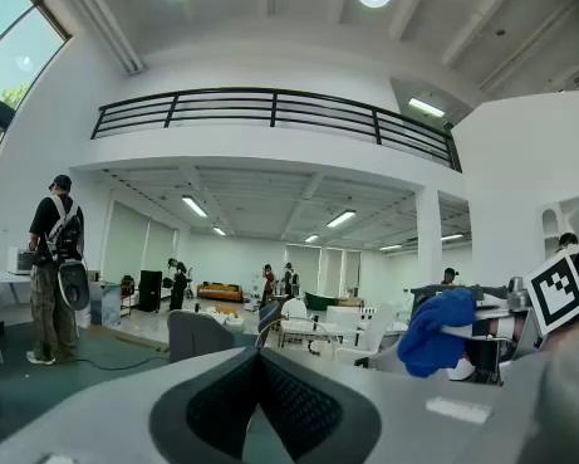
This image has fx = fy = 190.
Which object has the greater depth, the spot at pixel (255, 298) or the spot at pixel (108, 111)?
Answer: spot at pixel (255, 298)
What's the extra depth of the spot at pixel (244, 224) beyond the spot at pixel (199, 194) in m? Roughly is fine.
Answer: 2.2
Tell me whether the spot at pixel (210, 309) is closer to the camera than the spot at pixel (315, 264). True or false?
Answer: true
